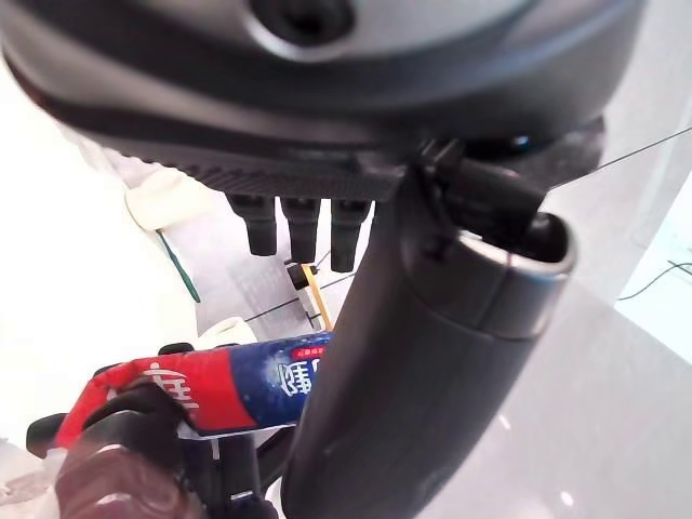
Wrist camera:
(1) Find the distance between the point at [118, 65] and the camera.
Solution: 4.6 cm
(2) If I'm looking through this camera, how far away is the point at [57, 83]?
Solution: 5.0 cm
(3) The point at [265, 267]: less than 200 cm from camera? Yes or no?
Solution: yes
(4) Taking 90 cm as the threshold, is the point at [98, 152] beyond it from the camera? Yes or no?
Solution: no
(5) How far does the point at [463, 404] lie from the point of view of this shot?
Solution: 6.4 cm
